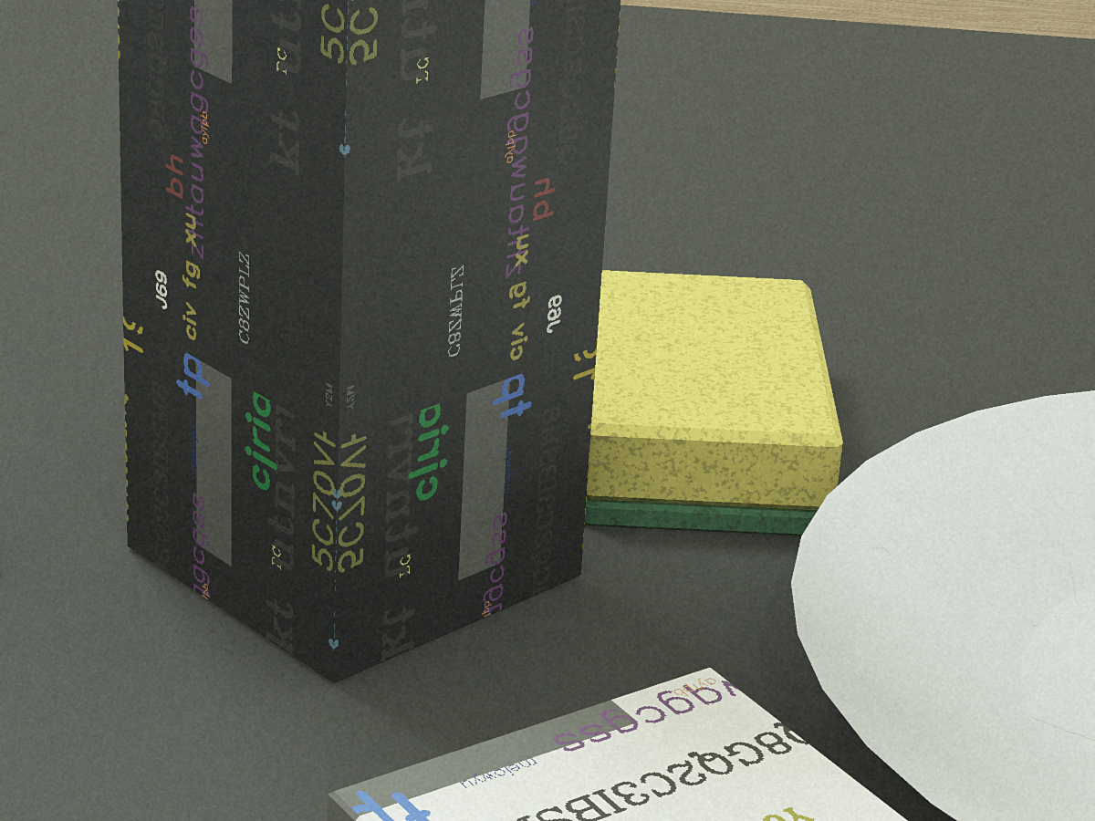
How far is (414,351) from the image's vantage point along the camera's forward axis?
1.651 feet

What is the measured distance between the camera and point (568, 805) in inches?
17.34

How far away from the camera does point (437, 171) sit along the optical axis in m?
0.490

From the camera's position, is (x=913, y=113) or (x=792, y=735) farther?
(x=913, y=113)

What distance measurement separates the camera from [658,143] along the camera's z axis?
2.607ft

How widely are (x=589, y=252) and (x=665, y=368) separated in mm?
78

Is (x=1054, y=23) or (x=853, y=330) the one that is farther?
(x=1054, y=23)

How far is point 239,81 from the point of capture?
1.605 feet

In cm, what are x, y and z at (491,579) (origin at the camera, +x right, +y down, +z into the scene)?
(-1.1, 3.4, 54.4)

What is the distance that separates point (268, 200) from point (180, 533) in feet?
0.286

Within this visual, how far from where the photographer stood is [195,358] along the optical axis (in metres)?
0.525

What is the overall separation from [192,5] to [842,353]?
0.234m

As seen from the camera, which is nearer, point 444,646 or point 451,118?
point 451,118

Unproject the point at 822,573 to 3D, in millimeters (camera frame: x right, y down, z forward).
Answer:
(54, 32, 530)

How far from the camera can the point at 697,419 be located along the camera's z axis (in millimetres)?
579

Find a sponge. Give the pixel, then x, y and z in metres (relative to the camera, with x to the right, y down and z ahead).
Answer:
[710,406], at (0.035, -0.001, 0.585)

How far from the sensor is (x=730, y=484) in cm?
57.9

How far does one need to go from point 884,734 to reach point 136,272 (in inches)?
6.84
